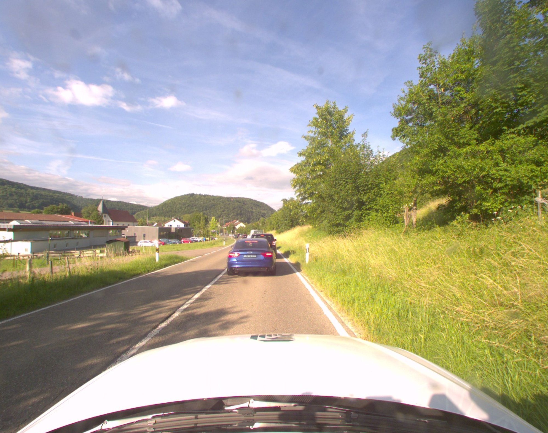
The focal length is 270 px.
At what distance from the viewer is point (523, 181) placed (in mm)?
7124

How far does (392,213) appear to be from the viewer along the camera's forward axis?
18273mm

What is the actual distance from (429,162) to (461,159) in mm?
1043

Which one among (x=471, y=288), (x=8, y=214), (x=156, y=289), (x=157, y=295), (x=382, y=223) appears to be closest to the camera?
(x=471, y=288)

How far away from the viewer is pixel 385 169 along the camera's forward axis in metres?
18.9

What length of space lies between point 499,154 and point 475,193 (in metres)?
1.44

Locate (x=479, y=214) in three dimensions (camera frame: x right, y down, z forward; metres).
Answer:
(7.10, -0.03, 9.42)

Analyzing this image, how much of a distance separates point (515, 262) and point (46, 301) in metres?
9.33

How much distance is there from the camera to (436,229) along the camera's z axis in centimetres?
983

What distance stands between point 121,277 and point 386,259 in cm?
886

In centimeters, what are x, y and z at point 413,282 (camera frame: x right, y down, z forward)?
(313, 146, 600)

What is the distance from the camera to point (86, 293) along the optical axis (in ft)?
22.8

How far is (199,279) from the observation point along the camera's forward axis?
355 inches

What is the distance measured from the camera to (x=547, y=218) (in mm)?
6524

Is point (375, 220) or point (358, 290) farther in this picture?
point (375, 220)

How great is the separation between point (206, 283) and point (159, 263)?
546 centimetres

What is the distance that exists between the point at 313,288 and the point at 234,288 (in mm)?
2221

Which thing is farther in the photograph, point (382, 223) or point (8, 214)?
point (8, 214)

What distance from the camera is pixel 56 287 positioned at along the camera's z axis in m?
6.52

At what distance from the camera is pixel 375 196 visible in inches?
785

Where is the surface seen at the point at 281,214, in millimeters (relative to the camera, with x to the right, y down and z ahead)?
(1593, -346, 61590)

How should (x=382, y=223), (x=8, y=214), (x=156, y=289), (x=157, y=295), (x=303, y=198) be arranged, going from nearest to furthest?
(x=157, y=295), (x=156, y=289), (x=382, y=223), (x=303, y=198), (x=8, y=214)

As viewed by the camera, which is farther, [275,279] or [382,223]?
[382,223]
